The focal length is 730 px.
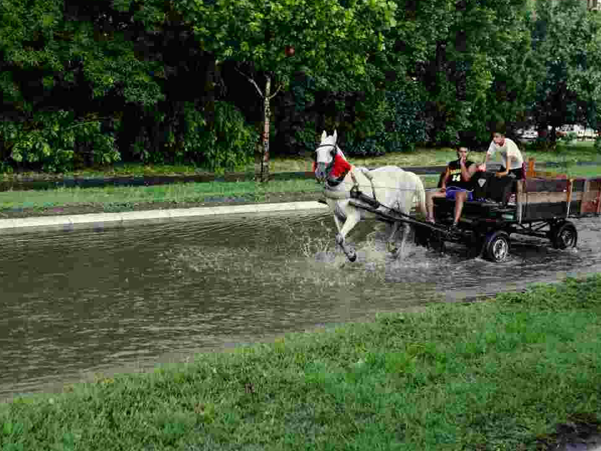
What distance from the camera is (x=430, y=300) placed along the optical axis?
32.5 ft

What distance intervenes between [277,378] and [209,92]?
22863 millimetres

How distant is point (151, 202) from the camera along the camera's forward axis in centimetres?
1778

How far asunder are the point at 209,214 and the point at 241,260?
5024 mm

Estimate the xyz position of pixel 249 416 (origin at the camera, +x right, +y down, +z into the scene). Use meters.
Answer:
(-0.40, 1.50, 5.72)

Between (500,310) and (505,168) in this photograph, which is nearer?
(500,310)

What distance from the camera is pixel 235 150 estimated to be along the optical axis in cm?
2892

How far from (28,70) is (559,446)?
2218 cm

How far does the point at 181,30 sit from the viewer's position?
25.6m

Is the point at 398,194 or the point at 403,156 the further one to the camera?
the point at 403,156

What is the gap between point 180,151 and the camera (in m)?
27.9

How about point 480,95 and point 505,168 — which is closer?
point 505,168

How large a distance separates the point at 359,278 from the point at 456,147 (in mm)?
28031

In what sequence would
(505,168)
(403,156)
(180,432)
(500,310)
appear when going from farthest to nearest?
(403,156) → (505,168) → (500,310) → (180,432)

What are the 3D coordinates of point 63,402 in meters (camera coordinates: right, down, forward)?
(-1.91, 1.43, 5.86)

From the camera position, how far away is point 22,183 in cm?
2261

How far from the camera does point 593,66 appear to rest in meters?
38.7

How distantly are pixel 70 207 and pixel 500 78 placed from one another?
2796 centimetres

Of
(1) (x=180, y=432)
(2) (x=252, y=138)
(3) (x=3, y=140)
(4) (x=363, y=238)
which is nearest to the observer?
(1) (x=180, y=432)

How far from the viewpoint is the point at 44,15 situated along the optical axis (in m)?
22.8

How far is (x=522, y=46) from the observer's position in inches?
1498

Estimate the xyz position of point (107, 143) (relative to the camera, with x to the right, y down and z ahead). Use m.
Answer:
(-6.85, -2.93, 25.71)

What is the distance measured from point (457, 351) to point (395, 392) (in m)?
1.29
